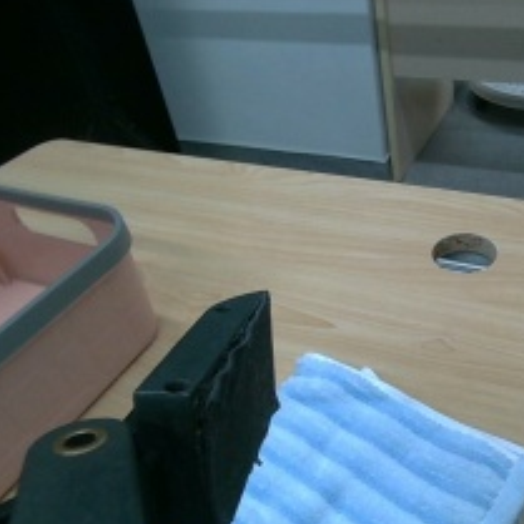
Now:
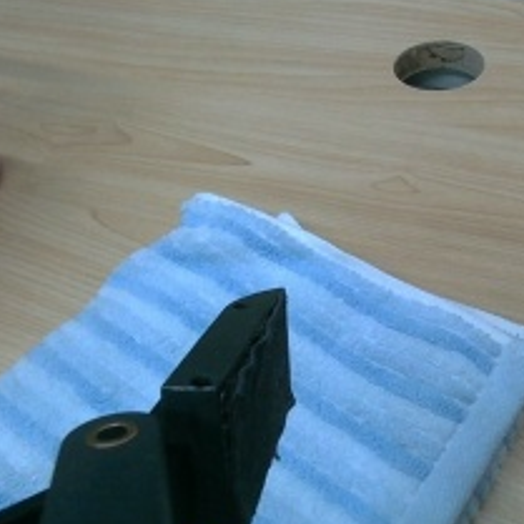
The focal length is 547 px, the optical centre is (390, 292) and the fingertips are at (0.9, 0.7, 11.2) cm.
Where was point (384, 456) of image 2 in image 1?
out of view
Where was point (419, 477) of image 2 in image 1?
out of view
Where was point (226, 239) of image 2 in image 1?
[332, 387]
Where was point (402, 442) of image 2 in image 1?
[452, 522]
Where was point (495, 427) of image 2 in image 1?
[509, 513]
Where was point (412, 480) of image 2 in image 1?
out of view
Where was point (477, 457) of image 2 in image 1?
out of view
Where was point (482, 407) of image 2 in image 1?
[502, 500]
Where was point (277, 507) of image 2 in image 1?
out of view
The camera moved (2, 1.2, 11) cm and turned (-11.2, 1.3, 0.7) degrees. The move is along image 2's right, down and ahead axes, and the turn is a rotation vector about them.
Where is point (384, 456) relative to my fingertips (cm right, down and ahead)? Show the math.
Match in image 1: out of view, so can't triangulate
Estimated depth ~ 15.3 cm
Right of the camera = (x - centre x) * depth / focal length = (384 - 390) * 15.3 / 547 = -0.2 cm
Down from the camera = (y - centre y) * depth / focal length = (456 - 292) * 15.3 / 547 = 4.6 cm
From the fingertips = (right, down, depth) - fingertips = (-0.2, 4.6, 15.3) - (0.9, 0.7, 11.2) = (-1.1, 3.9, 4.1) cm
Between the fingers? no
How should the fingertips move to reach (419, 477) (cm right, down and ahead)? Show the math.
Match in image 1: out of view, so can't triangulate
Estimated depth ~ 14.5 cm
Right of the camera = (x - centre x) * depth / focal length = (419 - 390) * 14.5 / 547 = 0.8 cm
Down from the camera = (y - centre y) * depth / focal length = (477 - 292) * 14.5 / 547 = 4.9 cm
From the fingertips = (right, down, depth) - fingertips = (0.8, 4.9, 14.5) - (0.9, 0.7, 11.2) = (-0.1, 4.2, 3.3) cm
Between the fingers? no
